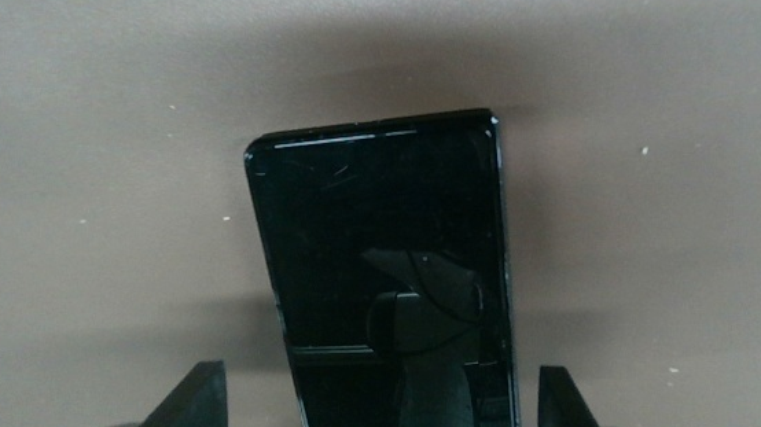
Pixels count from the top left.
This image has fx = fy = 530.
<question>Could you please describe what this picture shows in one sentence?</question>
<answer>A black, glossy phone with a worn surface lies on a plain brownish-grey surface, with the dark tips of a gripper visible at the bottom edge.</answer>
<question>What is the separation between the fingertips and the phone at <386, 319>, in mm?</question>
<answer>23 mm</answer>
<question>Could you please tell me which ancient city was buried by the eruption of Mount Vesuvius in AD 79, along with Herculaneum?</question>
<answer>Pompeii</answer>
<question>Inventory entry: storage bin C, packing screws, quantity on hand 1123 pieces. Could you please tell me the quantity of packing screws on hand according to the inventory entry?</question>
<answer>There are 1123 pieces on hand.</answer>
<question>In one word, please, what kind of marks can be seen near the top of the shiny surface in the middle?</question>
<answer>Scratches</answer>
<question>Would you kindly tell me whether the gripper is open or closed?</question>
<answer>The gripper is open.</answer>
